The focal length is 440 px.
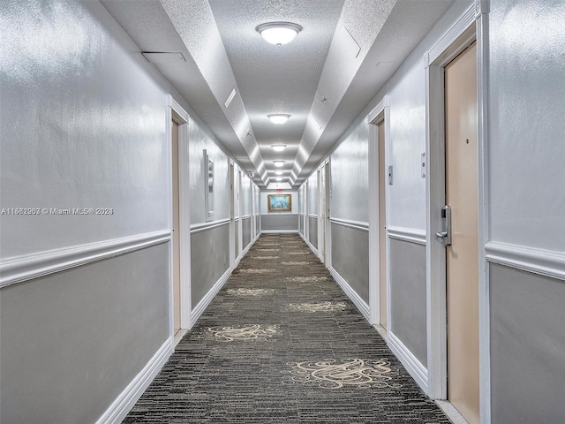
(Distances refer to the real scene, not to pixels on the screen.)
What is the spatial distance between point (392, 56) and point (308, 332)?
8.96ft

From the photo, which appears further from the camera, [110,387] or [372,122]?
[372,122]

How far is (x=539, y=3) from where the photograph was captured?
1.59 metres

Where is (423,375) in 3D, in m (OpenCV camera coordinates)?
(0.98, 1.14, 3.03)

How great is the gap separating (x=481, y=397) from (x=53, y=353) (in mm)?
1953

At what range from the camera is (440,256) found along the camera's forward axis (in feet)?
9.39

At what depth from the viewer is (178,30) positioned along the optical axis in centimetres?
278

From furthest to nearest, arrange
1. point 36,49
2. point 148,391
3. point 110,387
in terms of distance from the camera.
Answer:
point 148,391 → point 110,387 → point 36,49

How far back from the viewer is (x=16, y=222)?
1.59m

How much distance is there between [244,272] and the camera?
8758 mm

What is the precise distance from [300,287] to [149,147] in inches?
171

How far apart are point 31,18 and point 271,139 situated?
7.56 m

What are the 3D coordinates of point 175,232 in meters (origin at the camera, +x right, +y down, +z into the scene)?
(-1.12, 0.22, 4.56)

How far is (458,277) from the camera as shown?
2688 mm

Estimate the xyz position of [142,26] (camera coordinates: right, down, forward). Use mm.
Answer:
(-855, -1131, 2668)

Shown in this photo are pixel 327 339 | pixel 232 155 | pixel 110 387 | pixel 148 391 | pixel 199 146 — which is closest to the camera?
pixel 110 387

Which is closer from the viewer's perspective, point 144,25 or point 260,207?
point 144,25

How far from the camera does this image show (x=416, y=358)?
10.6ft

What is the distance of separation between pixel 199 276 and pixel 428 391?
10.2 ft

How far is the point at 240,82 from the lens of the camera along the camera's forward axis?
5191 mm

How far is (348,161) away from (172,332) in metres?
3.60

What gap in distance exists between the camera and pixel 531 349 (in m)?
1.66

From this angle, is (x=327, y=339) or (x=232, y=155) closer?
(x=327, y=339)
